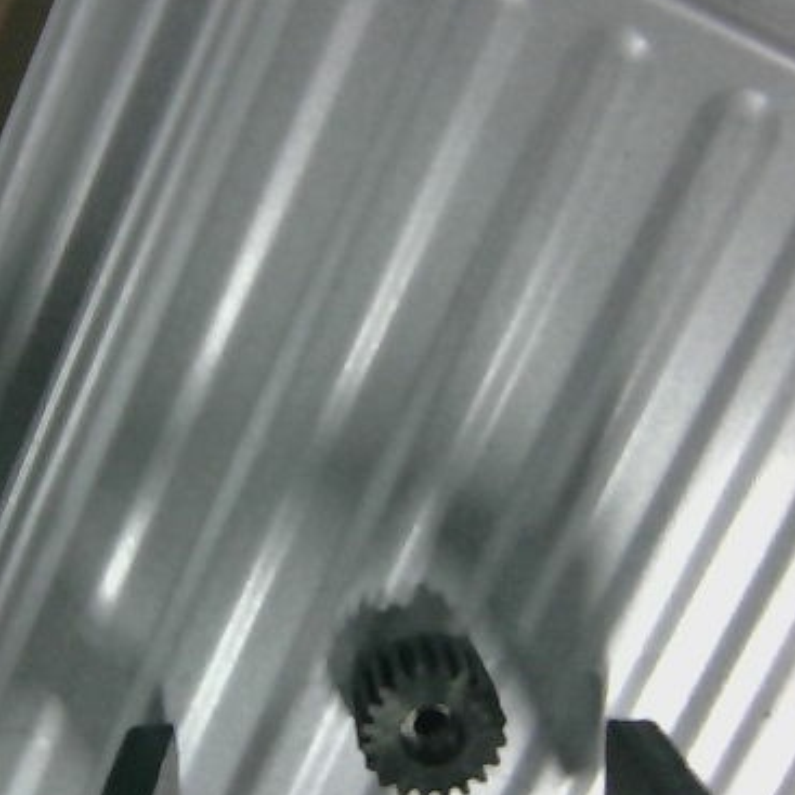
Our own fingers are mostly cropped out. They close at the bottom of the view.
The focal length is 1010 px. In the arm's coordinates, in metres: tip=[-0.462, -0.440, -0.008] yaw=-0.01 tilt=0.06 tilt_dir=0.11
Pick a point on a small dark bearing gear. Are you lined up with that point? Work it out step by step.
Small dark bearing gear: pixel (423, 715)
Where the gripper would land: (388, 769)
Gap right in the picture ≈ 0.005 m
Gap up in the picture ≈ 0.012 m
Picture right, in the arm's axes = (cos(yaw), sin(yaw)) = (cos(-0.01), sin(-0.01)) = (1.000, -0.010)
Picture up, in the arm's axes = (-sin(yaw), cos(yaw)) = (0.010, 1.000)
Move = gap right * picture right + gap up * picture up = 0.005 * (1.000, -0.010) + 0.012 * (0.010, 1.000) = (0.005, 0.012) m
Goal = tip + move = (-0.462, -0.440) + (0.005, 0.012) = (-0.457, -0.428) m
Length of the move = sqrt(0.005^2 + 0.012^2) = 0.013 m
Lined up (within 0.02 m)? 0.013 < 0.02, so yes
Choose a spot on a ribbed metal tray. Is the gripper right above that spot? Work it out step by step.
Ribbed metal tray: pixel (527, 278)
Where the gripper would land: (388, 769)
Gap right in the picture ≈ 0.021 m
Gap up in the picture ≈ 0.076 m
Picture right, in the arm's axes = (cos(yaw), sin(yaw)) = (cos(-0.01), sin(-0.01)) = (1.000, -0.010)
Picture up, in the arm's axes = (-sin(yaw), cos(yaw)) = (0.010, 1.000)
Move = gap right * picture right + gap up * picture up = 0.021 * (1.000, -0.010) + 0.076 * (0.010, 1.000) = (0.022, 0.076) m
Goal = tip + move = (-0.462, -0.440) + (0.022, 0.076) = (-0.440, -0.364) m
Length of the move = sqrt(0.022^2 + 0.076^2) = 0.079 m
Lined up (within 0.02 m)? 0.079 >= 0.02, so no
